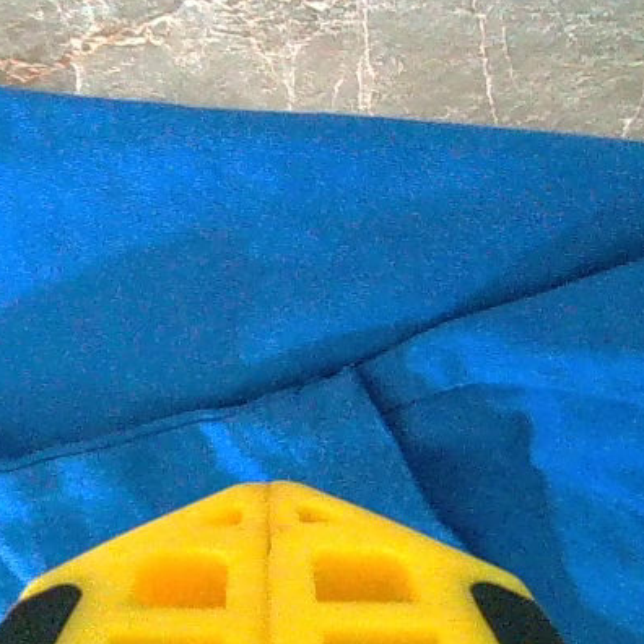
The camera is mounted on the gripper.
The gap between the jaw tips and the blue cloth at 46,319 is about 0.085 m.
